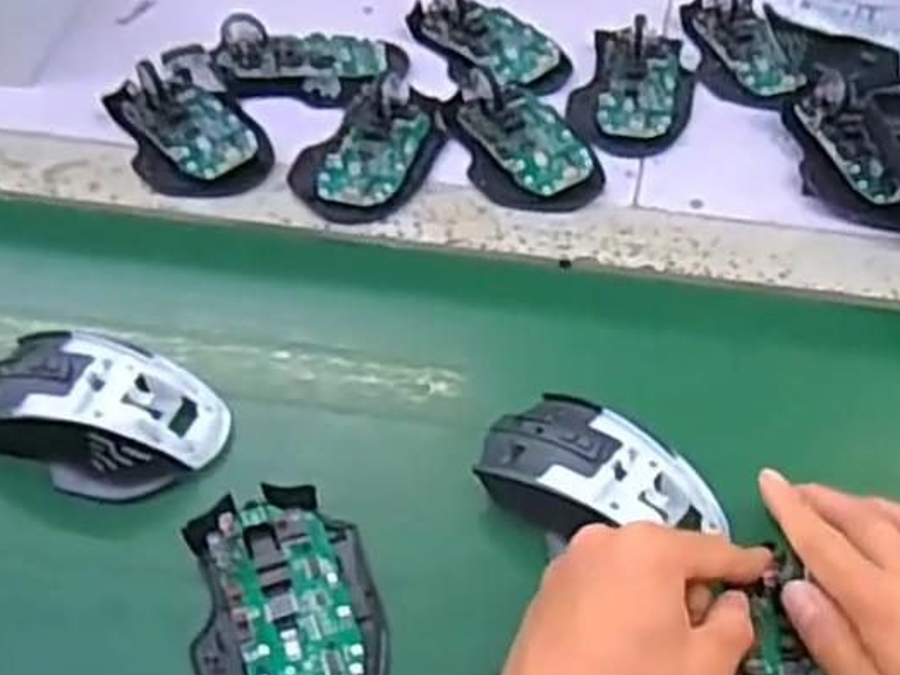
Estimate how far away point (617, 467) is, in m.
0.474
